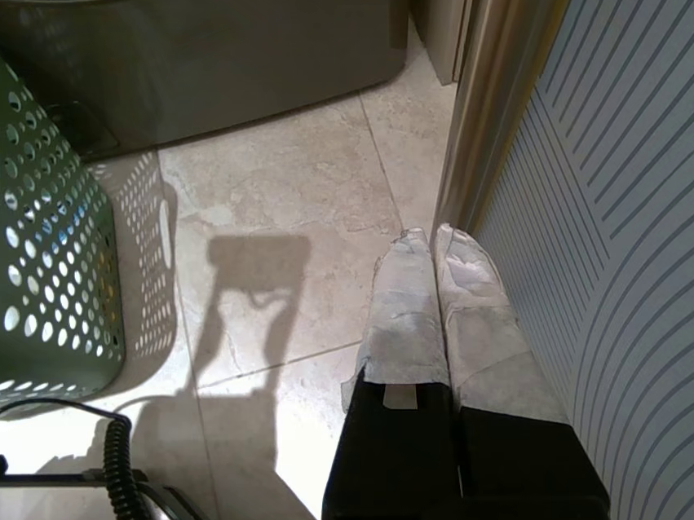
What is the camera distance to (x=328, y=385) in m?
0.69

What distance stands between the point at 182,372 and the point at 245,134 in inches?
14.43

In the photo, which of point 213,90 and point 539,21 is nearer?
point 539,21

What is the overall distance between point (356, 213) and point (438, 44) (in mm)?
284

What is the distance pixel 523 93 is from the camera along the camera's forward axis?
13.21 inches

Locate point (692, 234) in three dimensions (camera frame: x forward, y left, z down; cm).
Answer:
(20.9, -14.5, -1.1)

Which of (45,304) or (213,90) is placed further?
(213,90)

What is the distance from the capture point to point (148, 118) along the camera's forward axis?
0.76 meters

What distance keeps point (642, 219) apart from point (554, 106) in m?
0.10

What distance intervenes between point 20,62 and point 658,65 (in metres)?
0.67

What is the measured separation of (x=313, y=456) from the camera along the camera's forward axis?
0.66 meters

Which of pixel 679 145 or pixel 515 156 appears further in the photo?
pixel 515 156

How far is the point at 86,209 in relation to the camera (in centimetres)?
68.8

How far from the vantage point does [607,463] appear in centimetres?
34.6

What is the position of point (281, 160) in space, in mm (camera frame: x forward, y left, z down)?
(810, 98, -153)

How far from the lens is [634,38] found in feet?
0.72

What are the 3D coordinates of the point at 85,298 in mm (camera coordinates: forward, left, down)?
(633, 303, 45)

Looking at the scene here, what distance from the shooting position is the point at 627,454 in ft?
1.03

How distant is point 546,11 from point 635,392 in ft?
0.71

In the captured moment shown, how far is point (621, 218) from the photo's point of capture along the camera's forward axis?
26.0 cm

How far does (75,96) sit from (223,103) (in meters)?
0.18

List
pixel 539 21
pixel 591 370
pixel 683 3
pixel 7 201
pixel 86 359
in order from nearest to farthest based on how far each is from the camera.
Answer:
pixel 683 3 → pixel 539 21 → pixel 591 370 → pixel 7 201 → pixel 86 359

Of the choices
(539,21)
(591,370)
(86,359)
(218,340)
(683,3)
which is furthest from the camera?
(218,340)
